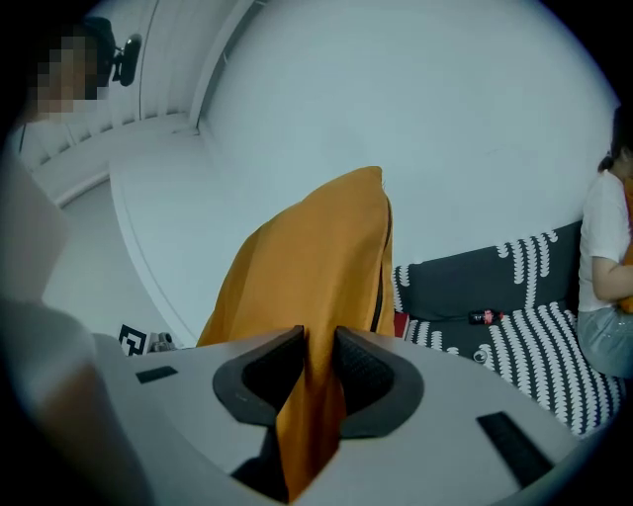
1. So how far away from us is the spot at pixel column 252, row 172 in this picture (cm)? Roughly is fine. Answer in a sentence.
The spot at pixel column 252, row 172 lies at roughly 105 cm from the camera.
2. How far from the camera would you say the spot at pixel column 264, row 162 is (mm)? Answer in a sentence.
The distance from the camera to the spot at pixel column 264, row 162 is 946 mm.
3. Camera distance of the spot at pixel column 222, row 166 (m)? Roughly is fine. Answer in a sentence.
The range from the camera to the spot at pixel column 222, row 166 is 1.24 m.
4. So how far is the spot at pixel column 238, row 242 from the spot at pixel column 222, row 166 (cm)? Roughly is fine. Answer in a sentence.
The spot at pixel column 238, row 242 and the spot at pixel column 222, row 166 sit about 82 cm from each other.
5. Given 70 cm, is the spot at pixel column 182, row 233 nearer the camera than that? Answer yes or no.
No.
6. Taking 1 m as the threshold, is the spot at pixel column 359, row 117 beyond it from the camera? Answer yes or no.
No.
